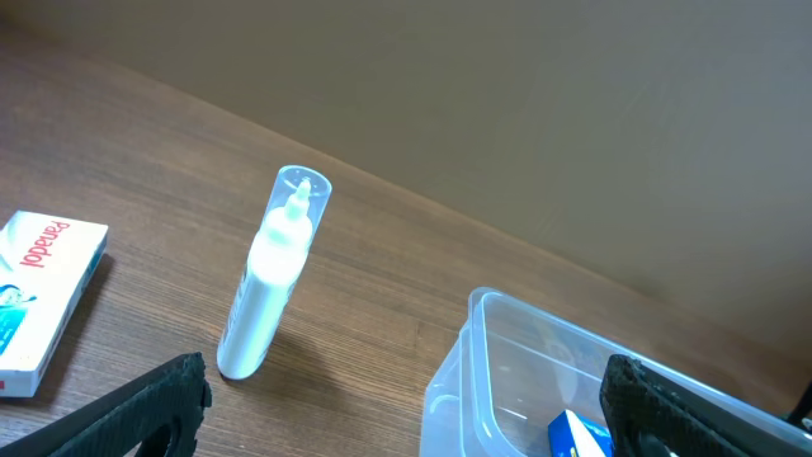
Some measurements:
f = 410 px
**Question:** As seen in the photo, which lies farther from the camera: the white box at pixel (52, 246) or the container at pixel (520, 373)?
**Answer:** the container

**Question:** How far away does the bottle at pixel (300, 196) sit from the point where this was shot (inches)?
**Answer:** 8.7 inches

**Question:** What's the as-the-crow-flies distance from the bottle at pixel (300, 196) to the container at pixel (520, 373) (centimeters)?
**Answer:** 21.3 centimeters

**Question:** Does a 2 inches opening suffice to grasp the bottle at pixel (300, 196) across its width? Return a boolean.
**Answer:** true

